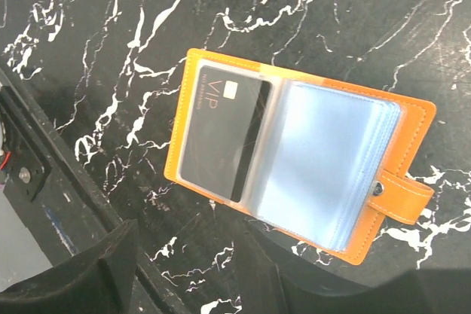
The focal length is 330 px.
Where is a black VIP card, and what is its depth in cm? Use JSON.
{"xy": [232, 94], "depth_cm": 21.8}
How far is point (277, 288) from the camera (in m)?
0.074
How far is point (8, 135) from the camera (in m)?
0.397
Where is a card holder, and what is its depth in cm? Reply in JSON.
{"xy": [292, 138], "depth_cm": 20.1}
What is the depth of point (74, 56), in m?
0.313
